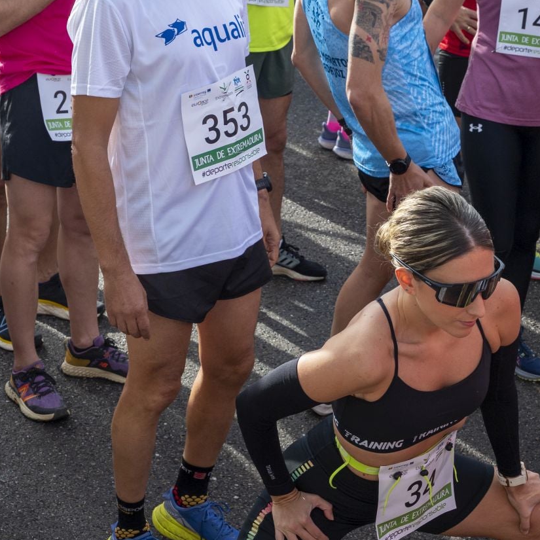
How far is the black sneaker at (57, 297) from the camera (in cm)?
570.3
